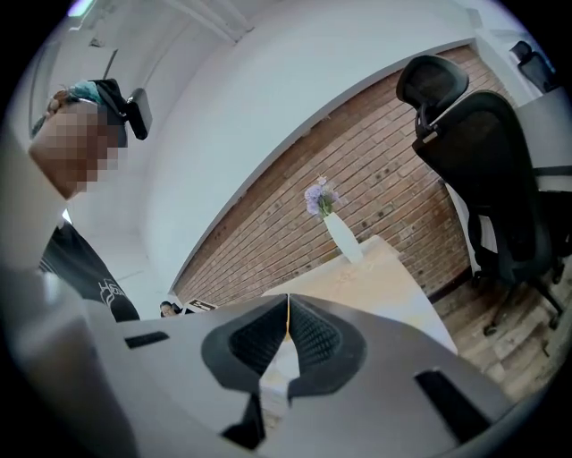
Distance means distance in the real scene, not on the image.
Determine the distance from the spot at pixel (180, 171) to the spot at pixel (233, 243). About 94.3cm.
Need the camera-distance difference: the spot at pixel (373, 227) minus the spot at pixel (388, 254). About 33.4cm.
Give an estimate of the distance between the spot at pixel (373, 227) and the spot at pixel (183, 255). About 189.2cm.
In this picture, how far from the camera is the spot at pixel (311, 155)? About 76.3cm.
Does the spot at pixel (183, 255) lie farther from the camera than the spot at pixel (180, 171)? Yes.
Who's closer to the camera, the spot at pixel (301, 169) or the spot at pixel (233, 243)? The spot at pixel (301, 169).
